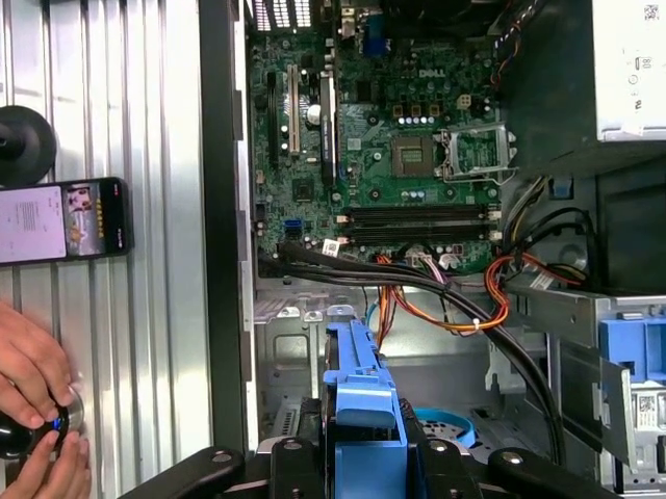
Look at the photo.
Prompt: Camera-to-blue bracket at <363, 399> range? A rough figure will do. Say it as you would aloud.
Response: one hundred twenty-two millimetres

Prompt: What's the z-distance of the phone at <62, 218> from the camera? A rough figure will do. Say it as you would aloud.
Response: four hundred ten millimetres

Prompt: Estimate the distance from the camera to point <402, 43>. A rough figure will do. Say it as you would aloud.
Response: four hundred eleven millimetres

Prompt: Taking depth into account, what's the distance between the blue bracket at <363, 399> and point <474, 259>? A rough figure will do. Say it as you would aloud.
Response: three hundred twenty-two millimetres

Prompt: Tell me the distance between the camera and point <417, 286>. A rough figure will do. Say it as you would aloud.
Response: three hundred fifty-three millimetres

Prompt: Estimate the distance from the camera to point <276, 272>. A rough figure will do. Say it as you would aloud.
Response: four hundred three millimetres

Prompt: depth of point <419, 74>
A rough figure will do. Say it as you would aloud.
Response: four hundred eleven millimetres

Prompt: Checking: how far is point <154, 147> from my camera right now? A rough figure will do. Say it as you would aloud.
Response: four hundred twenty-four millimetres

